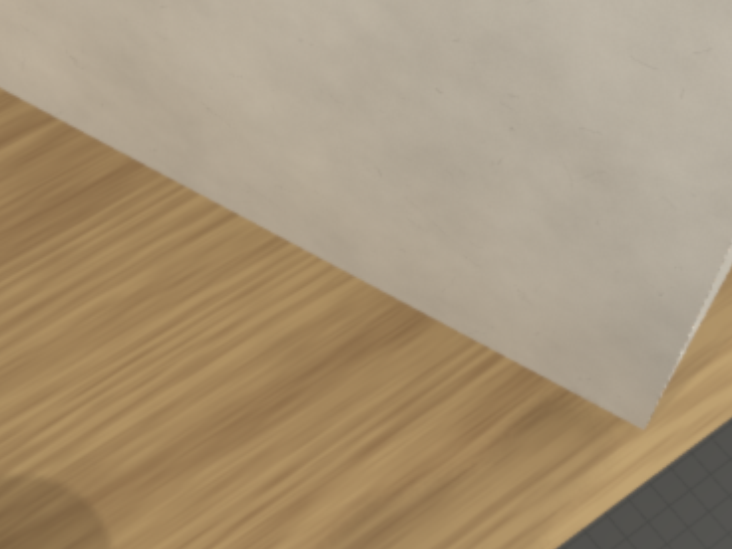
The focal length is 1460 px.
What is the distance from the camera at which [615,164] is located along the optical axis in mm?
419

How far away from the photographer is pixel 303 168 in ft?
1.707

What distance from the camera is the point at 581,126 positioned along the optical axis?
414 millimetres

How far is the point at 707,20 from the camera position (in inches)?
13.95

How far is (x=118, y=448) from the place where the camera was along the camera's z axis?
0.526m

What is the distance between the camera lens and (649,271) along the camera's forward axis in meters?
0.452

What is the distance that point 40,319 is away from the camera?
551 mm

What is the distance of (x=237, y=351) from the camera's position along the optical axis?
547mm
